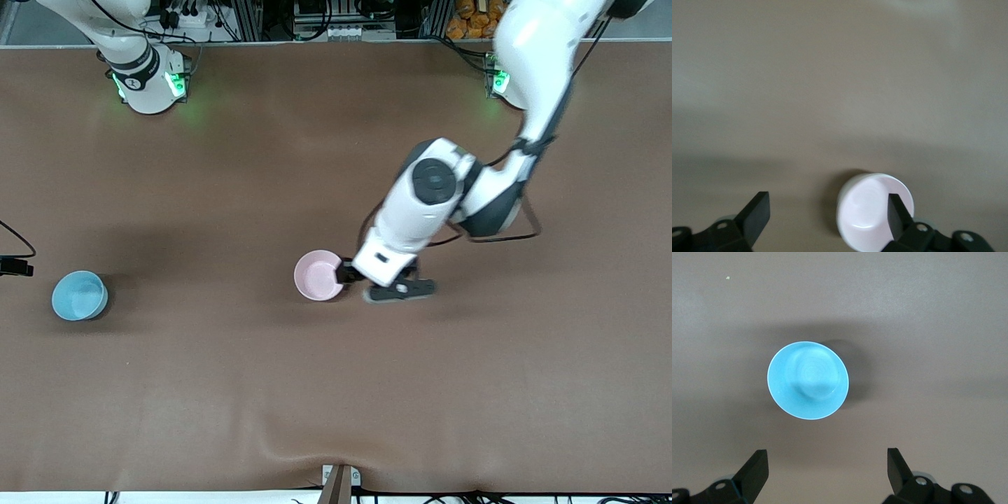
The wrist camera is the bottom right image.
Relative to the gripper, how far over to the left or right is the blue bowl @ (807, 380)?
left by 4.3 cm
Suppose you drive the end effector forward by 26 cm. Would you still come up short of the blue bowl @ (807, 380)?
no
